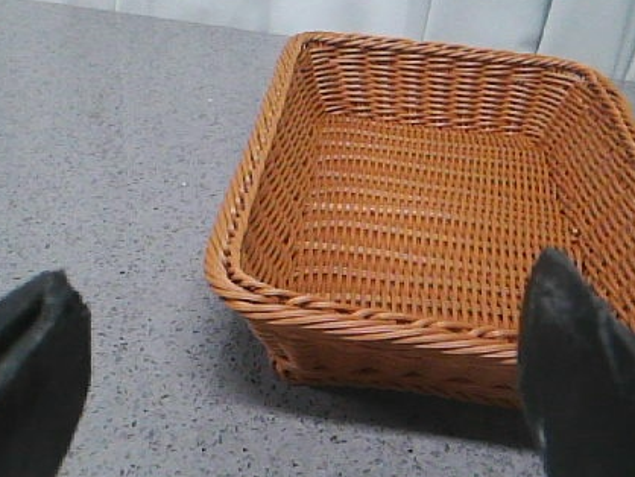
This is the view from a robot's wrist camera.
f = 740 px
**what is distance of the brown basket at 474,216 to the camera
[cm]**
48.1 cm

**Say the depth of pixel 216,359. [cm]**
36.7 cm

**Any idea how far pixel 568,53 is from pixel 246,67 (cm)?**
32.3 cm

